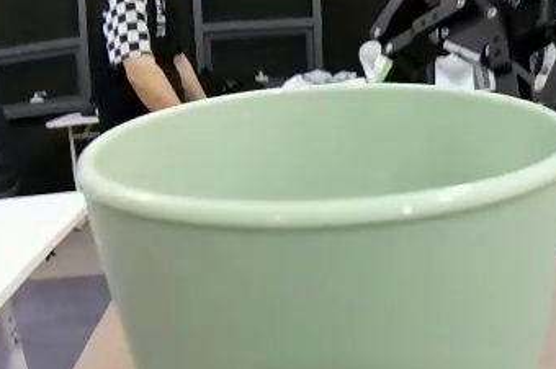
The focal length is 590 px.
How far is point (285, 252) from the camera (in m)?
0.065
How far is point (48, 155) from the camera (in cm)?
393.3
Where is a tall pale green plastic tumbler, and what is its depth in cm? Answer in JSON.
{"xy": [332, 257], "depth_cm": 6.5}
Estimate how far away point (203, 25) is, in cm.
410.6
